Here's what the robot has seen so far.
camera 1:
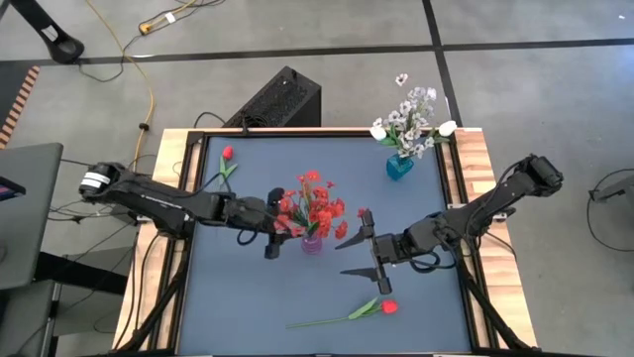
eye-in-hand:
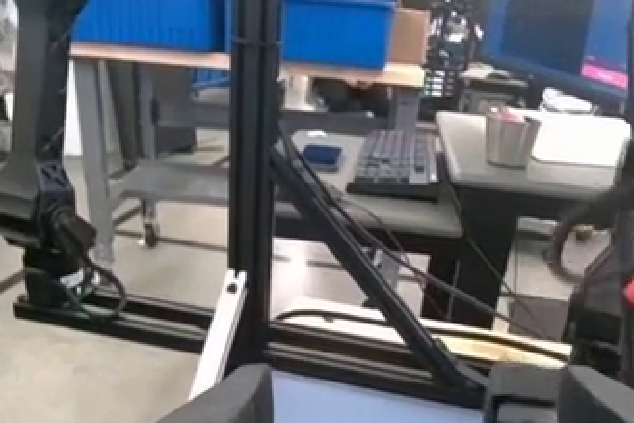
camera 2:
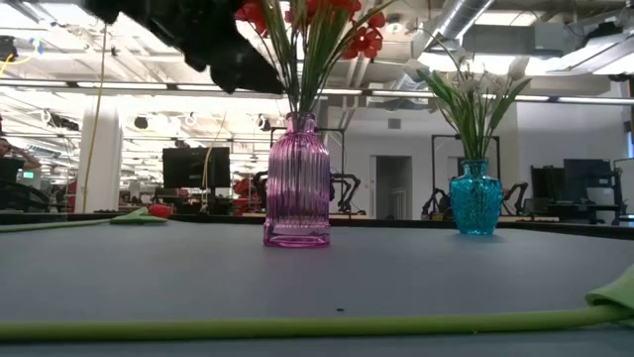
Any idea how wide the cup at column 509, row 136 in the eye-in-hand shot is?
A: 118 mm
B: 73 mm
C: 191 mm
B
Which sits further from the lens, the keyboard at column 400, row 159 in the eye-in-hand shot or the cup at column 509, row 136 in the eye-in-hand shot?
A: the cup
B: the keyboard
B
